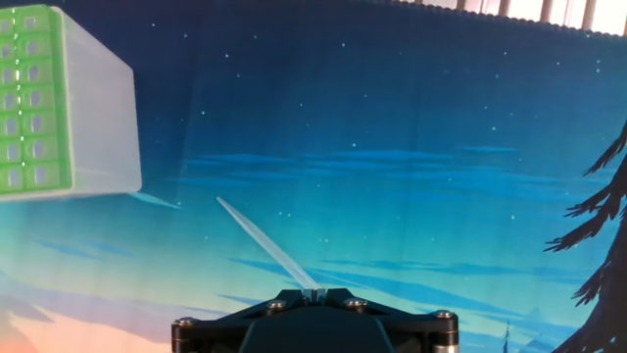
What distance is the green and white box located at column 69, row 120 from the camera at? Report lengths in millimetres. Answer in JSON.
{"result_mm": 298}

